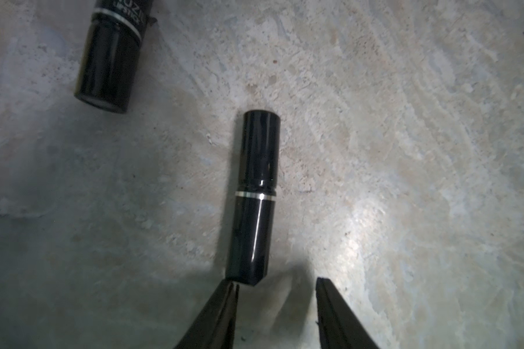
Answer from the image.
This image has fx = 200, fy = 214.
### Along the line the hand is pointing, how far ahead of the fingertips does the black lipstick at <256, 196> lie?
About 1.7 centimetres

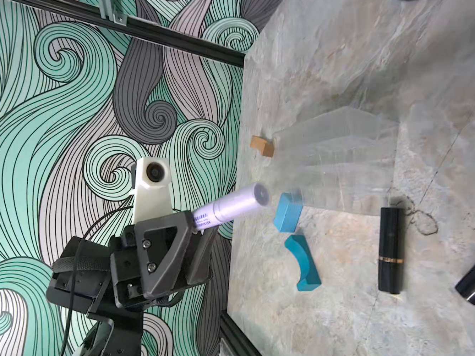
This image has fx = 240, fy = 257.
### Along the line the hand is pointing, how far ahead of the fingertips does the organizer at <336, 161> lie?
About 24.1 centimetres

